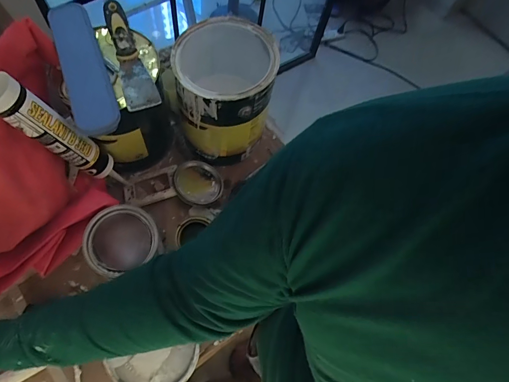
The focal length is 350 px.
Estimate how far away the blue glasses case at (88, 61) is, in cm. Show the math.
Opposite edges: (65, 3), (102, 135)
True size: about 18.8 cm
Size in the image = sqrt((102 - 65)^2 + (135 - 3)^2) = 137 px
Distance from the camera = focal length * true size / size in the image = 350 * 18.8 / 137 = 48.0 cm
